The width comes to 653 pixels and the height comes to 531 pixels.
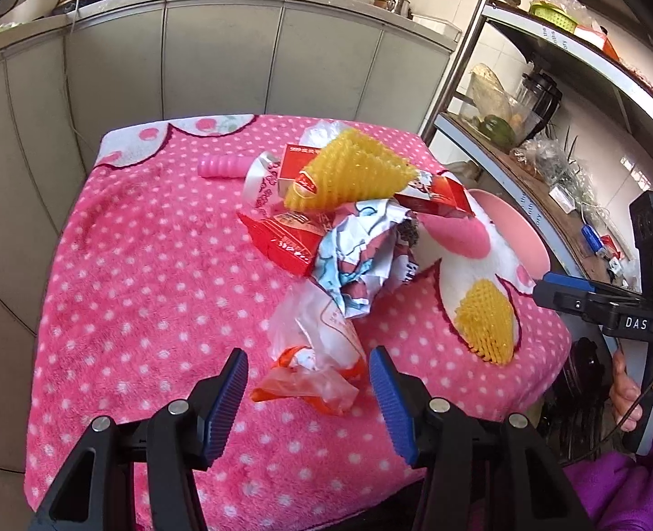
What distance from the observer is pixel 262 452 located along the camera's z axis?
0.125 meters

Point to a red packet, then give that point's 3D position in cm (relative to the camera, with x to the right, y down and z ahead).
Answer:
[286,242], at (-2.6, -1.5, 17.9)

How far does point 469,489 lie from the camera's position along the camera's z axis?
0.134 feet

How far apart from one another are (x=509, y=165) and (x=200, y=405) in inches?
27.46

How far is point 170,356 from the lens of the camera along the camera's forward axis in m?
0.146

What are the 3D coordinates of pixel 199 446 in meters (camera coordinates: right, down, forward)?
(-0.034, 0.048, 0.058)

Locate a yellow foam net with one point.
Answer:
[349, 174]

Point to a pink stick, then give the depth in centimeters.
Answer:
(223, 165), 25.4 centimeters

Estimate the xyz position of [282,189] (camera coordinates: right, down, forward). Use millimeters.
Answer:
(-32, -56, 201)

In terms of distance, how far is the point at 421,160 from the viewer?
416mm

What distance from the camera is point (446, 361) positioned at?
0.191 m

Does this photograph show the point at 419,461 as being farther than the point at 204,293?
No

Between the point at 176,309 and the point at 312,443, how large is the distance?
0.123 meters

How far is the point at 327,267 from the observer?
17.0 cm

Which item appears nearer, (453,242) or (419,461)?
(419,461)

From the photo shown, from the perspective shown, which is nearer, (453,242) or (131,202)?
(131,202)

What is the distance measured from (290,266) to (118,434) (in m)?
0.135

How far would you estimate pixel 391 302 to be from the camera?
0.722 feet

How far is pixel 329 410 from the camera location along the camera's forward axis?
0.128m

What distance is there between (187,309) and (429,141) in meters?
0.800
